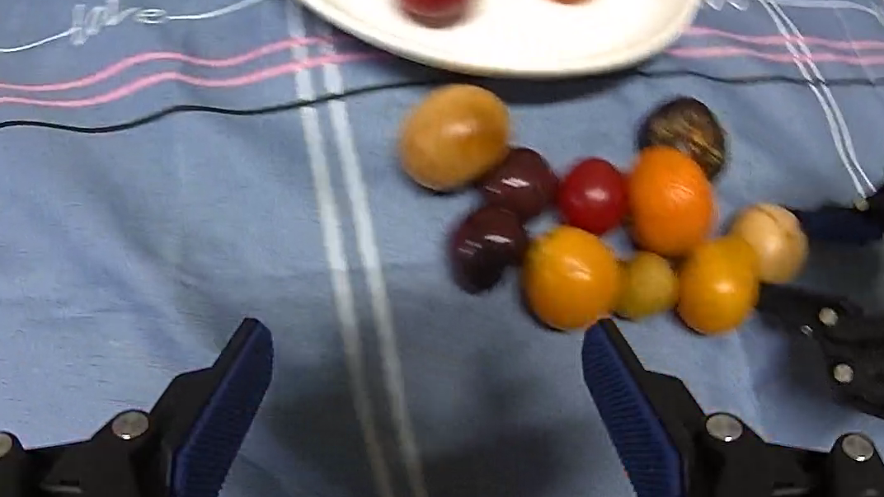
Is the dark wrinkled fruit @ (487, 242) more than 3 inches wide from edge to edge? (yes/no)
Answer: no
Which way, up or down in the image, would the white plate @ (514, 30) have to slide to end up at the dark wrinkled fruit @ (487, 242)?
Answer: down
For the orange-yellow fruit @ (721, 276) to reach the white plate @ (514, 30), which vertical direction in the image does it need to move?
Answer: up
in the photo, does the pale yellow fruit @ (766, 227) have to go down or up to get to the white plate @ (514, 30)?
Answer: up
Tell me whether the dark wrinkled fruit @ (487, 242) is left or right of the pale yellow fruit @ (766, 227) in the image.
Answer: left
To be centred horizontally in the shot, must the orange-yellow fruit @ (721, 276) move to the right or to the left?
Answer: left
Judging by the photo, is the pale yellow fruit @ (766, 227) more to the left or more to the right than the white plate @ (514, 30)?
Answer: right
